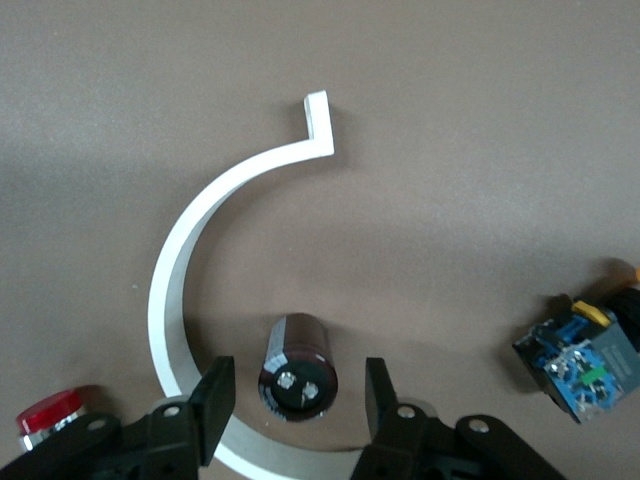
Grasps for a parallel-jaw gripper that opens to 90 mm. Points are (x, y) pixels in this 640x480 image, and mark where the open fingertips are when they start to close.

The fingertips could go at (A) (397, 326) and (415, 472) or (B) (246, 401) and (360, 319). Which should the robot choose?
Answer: B

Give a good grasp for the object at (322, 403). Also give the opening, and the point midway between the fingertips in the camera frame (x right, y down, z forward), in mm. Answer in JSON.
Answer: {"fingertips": [[240, 356], [357, 356]], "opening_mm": 52, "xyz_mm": [-10, 50, 172]}

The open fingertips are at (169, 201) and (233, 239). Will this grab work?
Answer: Yes

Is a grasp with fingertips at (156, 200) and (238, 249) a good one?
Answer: Yes

